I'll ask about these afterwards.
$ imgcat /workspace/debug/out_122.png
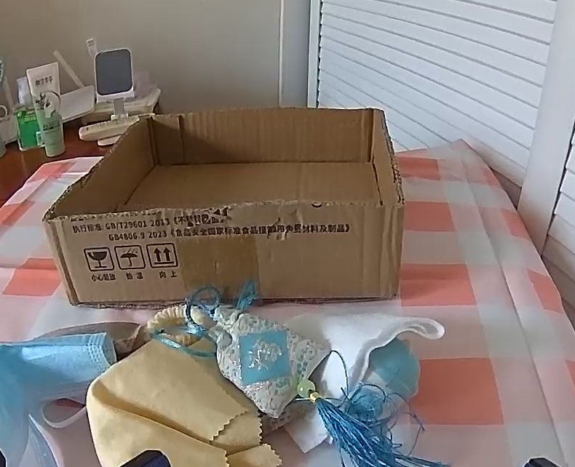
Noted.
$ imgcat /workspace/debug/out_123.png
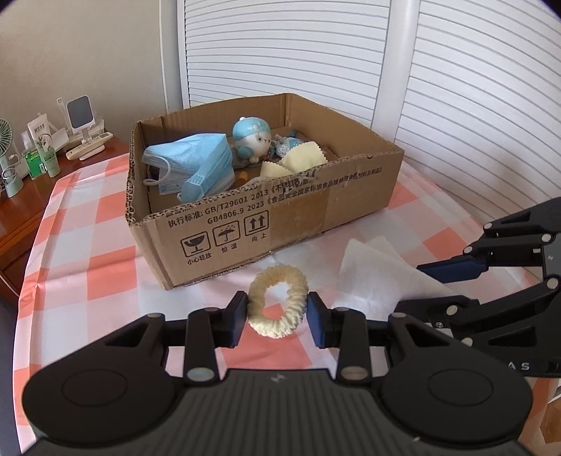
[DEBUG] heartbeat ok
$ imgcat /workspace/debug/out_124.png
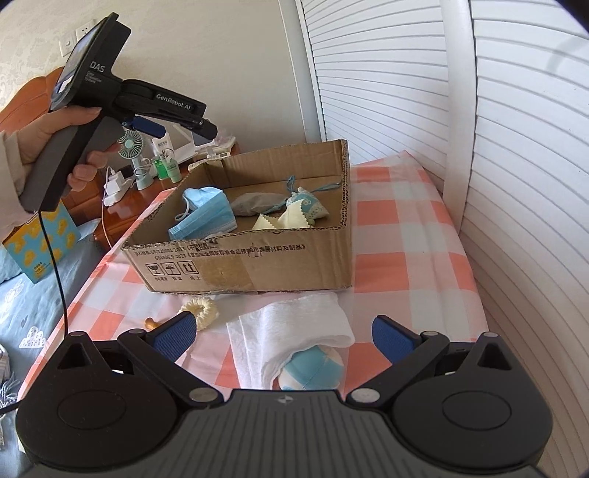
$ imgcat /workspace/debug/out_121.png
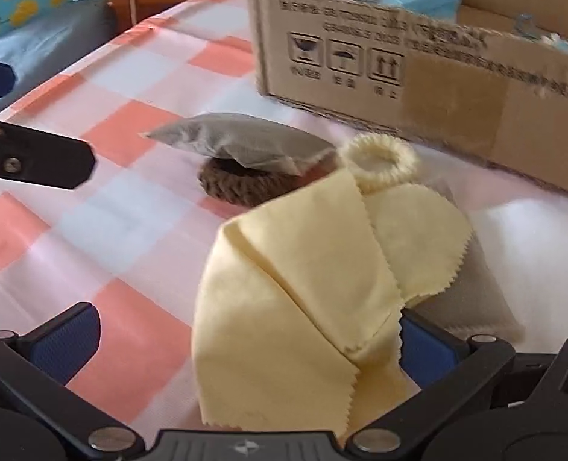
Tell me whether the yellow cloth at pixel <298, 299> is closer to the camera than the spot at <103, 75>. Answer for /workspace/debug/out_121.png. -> Yes.
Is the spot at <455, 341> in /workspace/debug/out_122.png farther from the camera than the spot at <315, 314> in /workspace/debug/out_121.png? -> Yes.
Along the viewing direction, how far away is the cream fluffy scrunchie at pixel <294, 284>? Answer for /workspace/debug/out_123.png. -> Approx. 157 mm.
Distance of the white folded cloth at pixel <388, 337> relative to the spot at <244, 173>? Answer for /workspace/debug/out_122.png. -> Approx. 342 mm.
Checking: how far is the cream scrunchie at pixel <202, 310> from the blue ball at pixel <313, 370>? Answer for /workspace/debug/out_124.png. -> Approx. 161 mm.
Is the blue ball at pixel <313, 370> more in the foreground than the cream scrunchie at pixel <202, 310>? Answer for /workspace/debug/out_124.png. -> Yes.
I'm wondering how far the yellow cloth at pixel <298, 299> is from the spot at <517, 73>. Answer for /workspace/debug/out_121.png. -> Approx. 156 mm.
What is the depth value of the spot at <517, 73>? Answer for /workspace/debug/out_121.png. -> Approx. 191 mm.
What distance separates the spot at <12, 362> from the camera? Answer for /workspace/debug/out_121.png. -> Approx. 72 mm.
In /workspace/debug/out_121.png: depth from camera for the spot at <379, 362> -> Approx. 134 mm.
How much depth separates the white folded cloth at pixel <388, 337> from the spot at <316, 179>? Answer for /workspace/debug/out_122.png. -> Approx. 284 mm.
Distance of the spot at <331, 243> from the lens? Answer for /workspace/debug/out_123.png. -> Approx. 249 mm.
